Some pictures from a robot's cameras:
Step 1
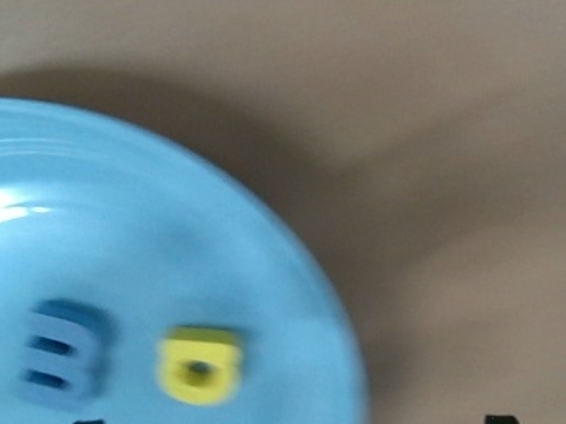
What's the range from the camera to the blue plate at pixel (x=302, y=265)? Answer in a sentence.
Relative to the camera, the blue plate at pixel (x=302, y=265) sits at a depth of 0.183 m.

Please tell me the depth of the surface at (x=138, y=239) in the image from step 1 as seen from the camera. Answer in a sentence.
The distance between the camera and the surface at (x=138, y=239) in the image from step 1 comes out to 0.200 m.

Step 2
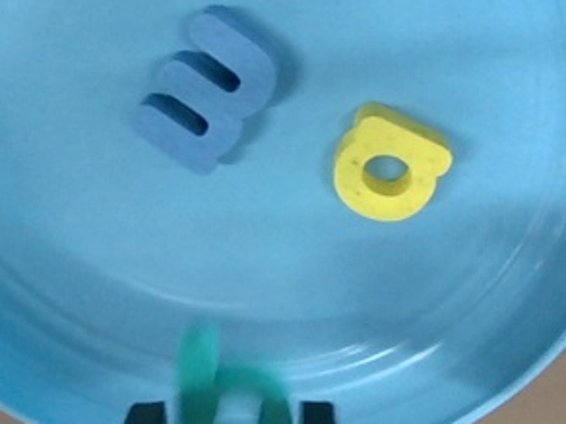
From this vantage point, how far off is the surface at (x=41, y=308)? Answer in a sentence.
The z-distance from the camera to the surface at (x=41, y=308) is 0.207 m.

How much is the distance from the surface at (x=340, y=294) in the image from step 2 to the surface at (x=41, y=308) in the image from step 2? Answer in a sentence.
The vector from the surface at (x=340, y=294) in the image from step 2 to the surface at (x=41, y=308) in the image from step 2 has a length of 0.082 m.

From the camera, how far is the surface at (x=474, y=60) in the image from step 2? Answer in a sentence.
The depth of the surface at (x=474, y=60) in the image from step 2 is 0.162 m.

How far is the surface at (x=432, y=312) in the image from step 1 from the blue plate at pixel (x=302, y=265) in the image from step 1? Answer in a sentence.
The segment joining the surface at (x=432, y=312) in the image from step 1 and the blue plate at pixel (x=302, y=265) in the image from step 1 has a length of 0.053 m.

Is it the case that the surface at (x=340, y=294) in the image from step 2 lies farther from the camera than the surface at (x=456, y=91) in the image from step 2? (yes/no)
Yes.

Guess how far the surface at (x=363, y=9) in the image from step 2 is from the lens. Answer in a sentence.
The range from the camera to the surface at (x=363, y=9) in the image from step 2 is 0.161 m.

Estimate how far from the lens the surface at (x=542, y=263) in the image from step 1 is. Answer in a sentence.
The surface at (x=542, y=263) in the image from step 1 has a depth from the camera of 0.198 m.

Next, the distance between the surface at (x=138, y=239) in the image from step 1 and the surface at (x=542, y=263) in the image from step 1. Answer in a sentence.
The distance of the surface at (x=138, y=239) in the image from step 1 from the surface at (x=542, y=263) in the image from step 1 is about 0.127 m.

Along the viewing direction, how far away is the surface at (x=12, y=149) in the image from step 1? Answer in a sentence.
The surface at (x=12, y=149) in the image from step 1 is at a depth of 0.190 m.

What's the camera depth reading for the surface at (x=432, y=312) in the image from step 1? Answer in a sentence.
The surface at (x=432, y=312) in the image from step 1 appears at a camera distance of 0.208 m.

